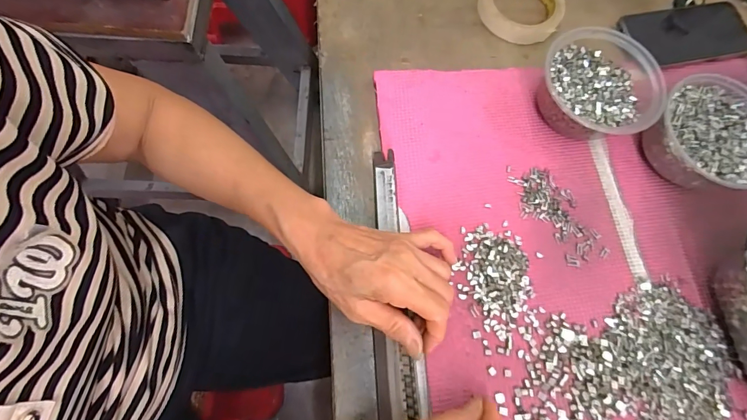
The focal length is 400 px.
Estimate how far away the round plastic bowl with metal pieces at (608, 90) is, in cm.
40.6
